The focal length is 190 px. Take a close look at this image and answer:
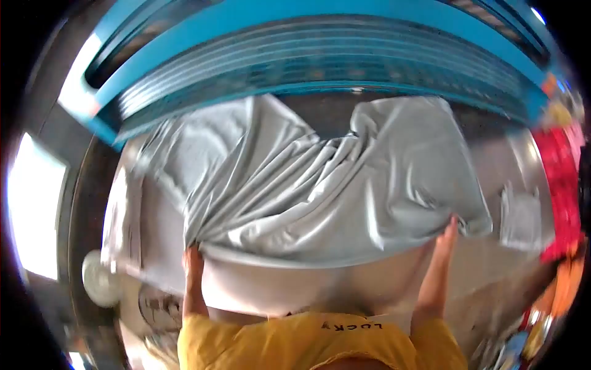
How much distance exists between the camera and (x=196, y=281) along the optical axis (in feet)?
1.429

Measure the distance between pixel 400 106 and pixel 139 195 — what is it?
126.2 cm

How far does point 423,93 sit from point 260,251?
94.4 cm

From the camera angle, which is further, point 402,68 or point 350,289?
point 402,68

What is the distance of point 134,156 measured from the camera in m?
0.744

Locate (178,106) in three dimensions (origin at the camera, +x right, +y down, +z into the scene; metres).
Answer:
(-0.706, -0.463, 0.831)

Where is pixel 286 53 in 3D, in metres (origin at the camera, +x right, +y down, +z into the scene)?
(-0.073, -0.595, 0.678)

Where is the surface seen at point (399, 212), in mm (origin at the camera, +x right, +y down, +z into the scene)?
(289, 72, 518)

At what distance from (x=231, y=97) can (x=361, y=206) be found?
2.410 ft

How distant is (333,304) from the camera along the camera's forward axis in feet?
1.703

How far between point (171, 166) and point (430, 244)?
1.034m

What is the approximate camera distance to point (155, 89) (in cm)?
75.7

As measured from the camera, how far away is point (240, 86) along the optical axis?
0.754 meters

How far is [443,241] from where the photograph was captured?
16.20 inches

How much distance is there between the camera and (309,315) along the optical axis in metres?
0.290

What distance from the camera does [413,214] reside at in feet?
1.670

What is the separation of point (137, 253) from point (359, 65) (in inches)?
53.28

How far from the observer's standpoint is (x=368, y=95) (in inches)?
27.41

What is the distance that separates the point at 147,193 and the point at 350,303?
964mm

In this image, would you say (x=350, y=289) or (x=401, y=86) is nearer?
(x=350, y=289)
